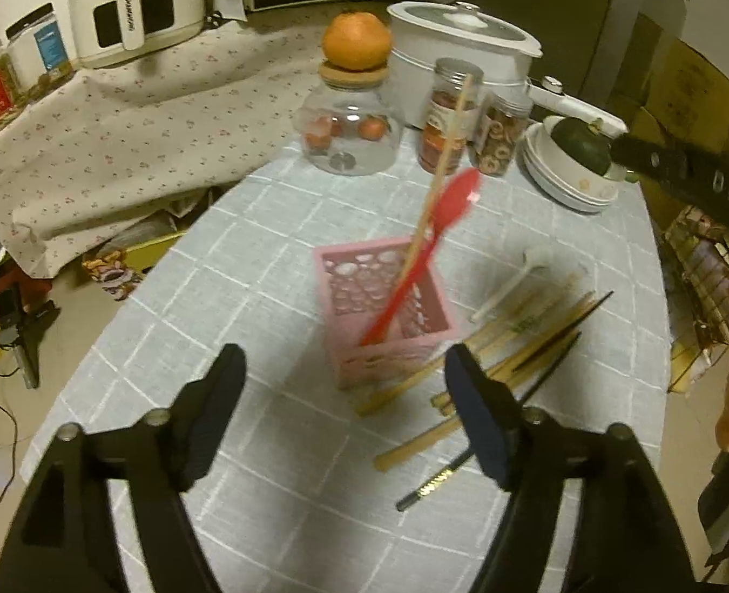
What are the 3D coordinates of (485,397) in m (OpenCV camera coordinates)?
(0.035, 0.029, 0.089)

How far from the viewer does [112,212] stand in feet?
1.45

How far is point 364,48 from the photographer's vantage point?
10.94 inches

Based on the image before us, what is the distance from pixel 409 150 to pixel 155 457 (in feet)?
1.51

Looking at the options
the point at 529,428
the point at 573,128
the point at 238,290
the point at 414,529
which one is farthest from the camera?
the point at 573,128

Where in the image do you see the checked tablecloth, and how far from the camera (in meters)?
[229,271], 0.314 meters

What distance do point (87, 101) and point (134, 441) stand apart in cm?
54.6

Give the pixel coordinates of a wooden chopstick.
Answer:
(443, 163)

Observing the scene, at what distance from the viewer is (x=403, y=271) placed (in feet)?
0.74

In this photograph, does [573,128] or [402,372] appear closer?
[402,372]

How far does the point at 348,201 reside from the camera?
374 millimetres

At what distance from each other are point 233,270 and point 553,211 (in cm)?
41.3

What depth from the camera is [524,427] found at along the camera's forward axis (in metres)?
0.07

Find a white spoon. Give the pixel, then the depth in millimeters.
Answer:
(507,285), 329 millimeters

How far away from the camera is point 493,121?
0.36 meters

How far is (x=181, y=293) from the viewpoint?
0.30m

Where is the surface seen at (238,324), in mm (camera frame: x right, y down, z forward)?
(-114, 27, 288)

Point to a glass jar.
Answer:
(351, 133)

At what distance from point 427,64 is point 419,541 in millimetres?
516

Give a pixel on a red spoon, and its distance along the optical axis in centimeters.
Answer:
(426, 250), 20.8 centimeters

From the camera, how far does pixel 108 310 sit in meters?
0.55

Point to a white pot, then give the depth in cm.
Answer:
(461, 52), 31.4 cm

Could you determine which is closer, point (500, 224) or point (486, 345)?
point (486, 345)
